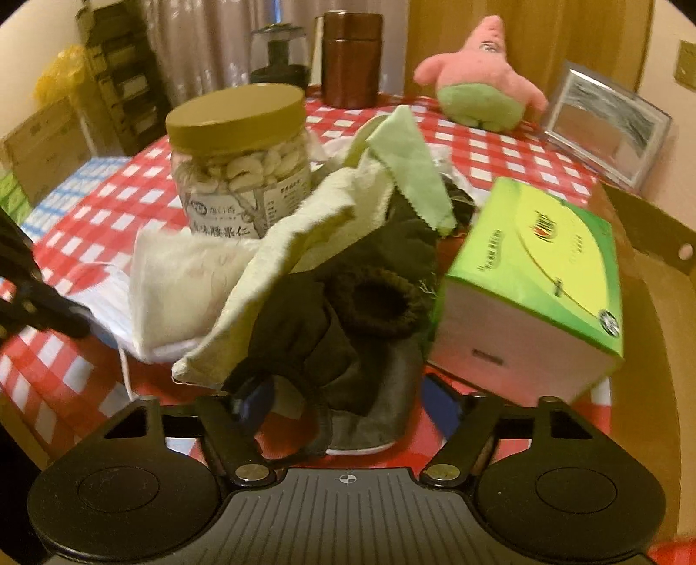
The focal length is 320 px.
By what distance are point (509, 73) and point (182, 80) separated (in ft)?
6.62

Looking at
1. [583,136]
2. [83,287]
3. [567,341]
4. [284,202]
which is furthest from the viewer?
[583,136]

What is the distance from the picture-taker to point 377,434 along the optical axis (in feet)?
0.50

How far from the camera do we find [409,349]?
0.602ft

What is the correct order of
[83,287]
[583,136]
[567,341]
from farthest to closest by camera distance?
[583,136] → [83,287] → [567,341]

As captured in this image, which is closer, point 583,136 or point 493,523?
point 493,523

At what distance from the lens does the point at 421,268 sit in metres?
0.20

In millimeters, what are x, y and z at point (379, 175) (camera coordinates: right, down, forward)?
(20, -78, 192)

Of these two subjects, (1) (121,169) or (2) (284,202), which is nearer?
(2) (284,202)

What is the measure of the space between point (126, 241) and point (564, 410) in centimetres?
37.1

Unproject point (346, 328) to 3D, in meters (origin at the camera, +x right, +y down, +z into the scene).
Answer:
(0.000, 0.014, 0.168)

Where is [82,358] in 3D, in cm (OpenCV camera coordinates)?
(-20.9, 4.5, 19.1)

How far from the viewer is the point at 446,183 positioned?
257mm

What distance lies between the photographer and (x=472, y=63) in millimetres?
389

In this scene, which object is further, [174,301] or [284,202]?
[284,202]

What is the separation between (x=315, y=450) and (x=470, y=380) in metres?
0.10

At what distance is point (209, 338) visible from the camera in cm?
11.8

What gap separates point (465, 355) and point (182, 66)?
2230 mm

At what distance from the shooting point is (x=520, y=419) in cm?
7.3

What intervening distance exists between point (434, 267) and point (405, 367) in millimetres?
72

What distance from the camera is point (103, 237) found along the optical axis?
28.6 centimetres

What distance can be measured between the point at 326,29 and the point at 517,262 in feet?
1.80

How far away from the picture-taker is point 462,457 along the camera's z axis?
60 millimetres
